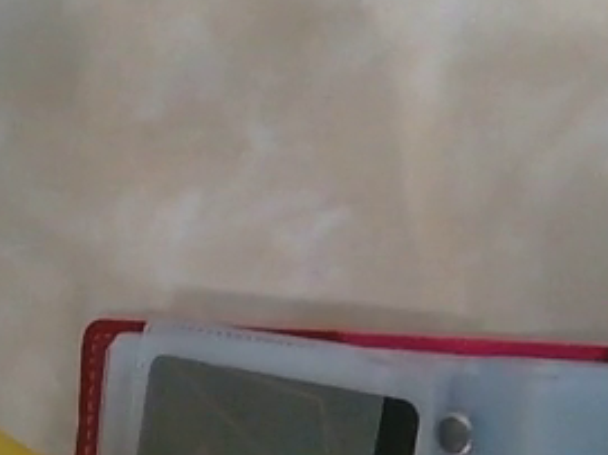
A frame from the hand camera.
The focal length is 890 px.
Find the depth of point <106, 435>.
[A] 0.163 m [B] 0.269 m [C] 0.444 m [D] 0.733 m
[A]

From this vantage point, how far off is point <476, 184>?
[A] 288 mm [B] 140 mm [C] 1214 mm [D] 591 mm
[B]

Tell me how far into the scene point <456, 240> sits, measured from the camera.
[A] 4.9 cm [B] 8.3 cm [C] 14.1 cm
[C]

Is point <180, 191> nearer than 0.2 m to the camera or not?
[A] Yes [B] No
[A]

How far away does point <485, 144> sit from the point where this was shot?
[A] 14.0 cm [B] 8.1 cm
[A]

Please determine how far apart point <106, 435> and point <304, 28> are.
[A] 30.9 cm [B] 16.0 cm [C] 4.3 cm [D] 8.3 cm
[D]

